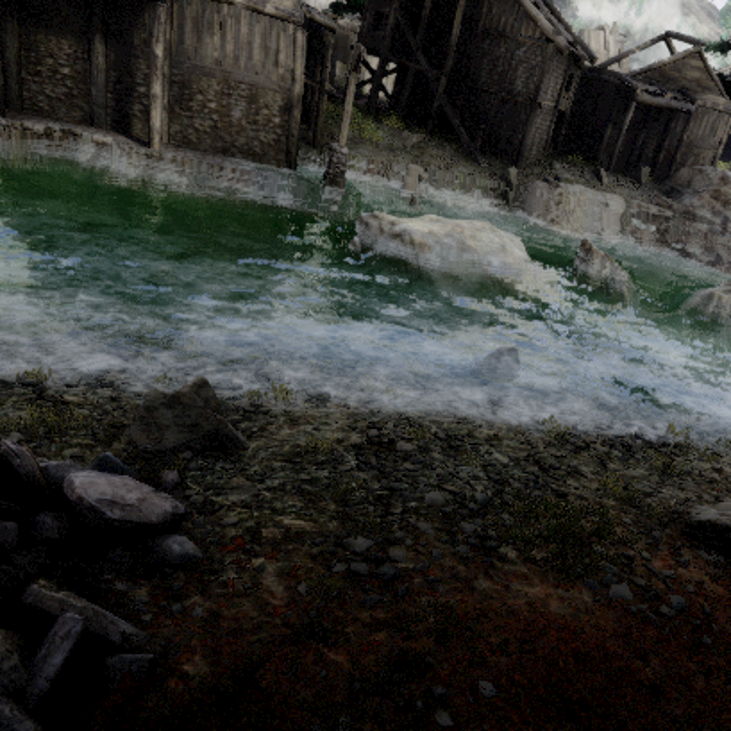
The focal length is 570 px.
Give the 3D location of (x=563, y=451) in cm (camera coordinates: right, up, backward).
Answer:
(282, -122, -779)

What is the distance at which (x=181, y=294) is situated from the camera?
13435 millimetres

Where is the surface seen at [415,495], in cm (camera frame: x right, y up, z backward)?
(53, -137, -588)

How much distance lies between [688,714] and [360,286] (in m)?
14.4

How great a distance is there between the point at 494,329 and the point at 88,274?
983 cm

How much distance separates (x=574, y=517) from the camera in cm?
577

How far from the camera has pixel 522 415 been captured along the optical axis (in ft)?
30.2

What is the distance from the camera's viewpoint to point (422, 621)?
3.88 meters

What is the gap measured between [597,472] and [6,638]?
6371mm

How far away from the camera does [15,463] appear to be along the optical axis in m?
4.58

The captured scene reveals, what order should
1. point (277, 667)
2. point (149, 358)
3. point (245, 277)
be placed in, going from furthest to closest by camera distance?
1. point (245, 277)
2. point (149, 358)
3. point (277, 667)

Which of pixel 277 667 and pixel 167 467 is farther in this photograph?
pixel 167 467

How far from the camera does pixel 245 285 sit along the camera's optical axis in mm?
15005

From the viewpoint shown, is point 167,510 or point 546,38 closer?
point 167,510

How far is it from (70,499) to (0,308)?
26.9 feet

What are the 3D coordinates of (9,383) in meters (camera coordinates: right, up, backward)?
(-4.45, -0.26, -7.75)

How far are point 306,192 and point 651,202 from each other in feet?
77.8

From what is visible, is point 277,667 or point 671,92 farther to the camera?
point 671,92

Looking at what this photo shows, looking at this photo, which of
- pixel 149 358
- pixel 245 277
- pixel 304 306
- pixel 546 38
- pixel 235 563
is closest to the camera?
pixel 235 563

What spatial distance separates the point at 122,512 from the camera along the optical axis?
14.7 feet

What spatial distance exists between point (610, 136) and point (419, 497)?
40536 millimetres

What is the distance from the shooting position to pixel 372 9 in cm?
3631

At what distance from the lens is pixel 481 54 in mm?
34414
